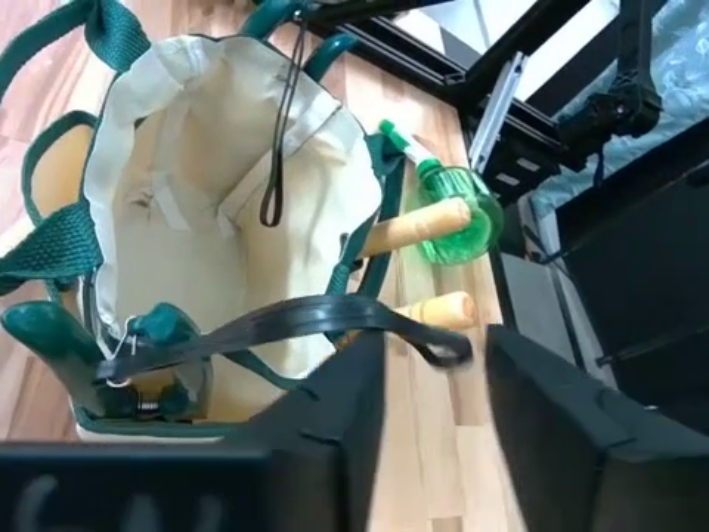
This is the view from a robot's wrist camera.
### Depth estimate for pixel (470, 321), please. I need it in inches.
8.3 inches

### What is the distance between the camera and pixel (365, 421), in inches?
3.0 inches

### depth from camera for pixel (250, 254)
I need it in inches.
14.6 inches

